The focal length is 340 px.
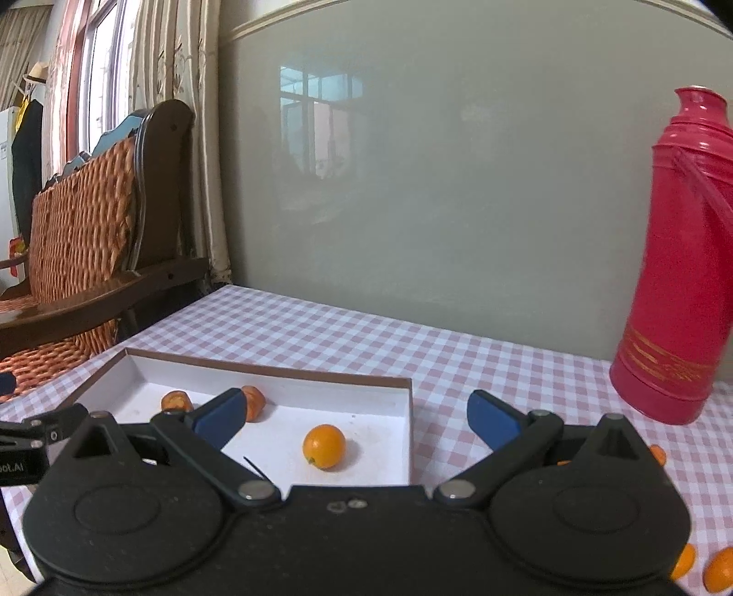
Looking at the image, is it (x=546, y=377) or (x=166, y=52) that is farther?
(x=166, y=52)

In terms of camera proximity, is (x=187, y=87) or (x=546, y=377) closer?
(x=546, y=377)

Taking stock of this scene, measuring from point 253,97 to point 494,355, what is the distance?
1.998ft

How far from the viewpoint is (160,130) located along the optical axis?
0.501 m

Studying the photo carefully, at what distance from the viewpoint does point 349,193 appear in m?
0.524

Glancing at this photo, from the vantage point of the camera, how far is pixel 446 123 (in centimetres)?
41.2

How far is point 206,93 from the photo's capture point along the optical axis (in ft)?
1.717

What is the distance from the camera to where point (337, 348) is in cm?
44.0

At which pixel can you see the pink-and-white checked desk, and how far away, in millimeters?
(321, 330), 484 millimeters

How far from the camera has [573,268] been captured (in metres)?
0.395

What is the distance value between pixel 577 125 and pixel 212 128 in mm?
629

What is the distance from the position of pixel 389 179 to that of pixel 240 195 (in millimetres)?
324

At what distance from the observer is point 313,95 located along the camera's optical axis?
48.7 centimetres

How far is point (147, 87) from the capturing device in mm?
556

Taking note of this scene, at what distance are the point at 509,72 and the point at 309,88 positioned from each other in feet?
1.058

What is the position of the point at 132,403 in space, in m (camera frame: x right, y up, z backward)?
(-0.253, -0.103, -0.312)

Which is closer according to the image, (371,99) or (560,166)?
(560,166)

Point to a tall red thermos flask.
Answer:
(678, 257)

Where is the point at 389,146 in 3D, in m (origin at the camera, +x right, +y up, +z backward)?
(0.046, 0.243, -0.463)
